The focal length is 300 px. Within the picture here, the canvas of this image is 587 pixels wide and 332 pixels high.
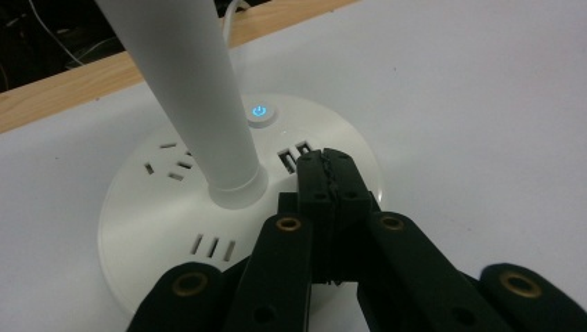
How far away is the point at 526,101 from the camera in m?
0.176

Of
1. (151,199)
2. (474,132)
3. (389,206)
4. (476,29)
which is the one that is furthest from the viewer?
(476,29)

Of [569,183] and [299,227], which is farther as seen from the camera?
[569,183]

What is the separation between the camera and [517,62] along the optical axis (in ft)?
0.649

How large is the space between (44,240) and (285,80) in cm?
16.7

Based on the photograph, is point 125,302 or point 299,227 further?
point 125,302

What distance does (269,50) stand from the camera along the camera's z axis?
0.772ft

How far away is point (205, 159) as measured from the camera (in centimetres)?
9.9

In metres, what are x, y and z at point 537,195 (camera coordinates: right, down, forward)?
(0.115, 0.014, 0.140)

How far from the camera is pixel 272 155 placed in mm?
132

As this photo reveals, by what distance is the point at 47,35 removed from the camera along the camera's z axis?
132.9cm

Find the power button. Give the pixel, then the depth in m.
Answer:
(259,112), 0.145 m

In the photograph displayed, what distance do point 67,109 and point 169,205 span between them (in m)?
0.161

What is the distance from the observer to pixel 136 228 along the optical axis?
116 mm

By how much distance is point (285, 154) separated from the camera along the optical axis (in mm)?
132

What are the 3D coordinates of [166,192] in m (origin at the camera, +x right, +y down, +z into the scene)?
(-0.053, 0.011, 0.124)

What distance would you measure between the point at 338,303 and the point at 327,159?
0.158 feet

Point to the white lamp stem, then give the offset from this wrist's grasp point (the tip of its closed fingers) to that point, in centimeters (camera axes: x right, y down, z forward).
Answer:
[187, 90], offset (-3.4, -2.5, -4.4)

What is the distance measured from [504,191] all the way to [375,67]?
11.4cm
